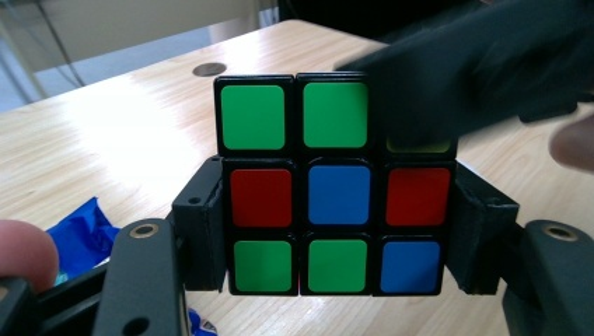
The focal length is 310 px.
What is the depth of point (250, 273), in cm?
8.1
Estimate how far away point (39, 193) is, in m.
0.264
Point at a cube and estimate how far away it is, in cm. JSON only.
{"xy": [335, 185], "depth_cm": 7.5}
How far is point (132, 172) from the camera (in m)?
0.281
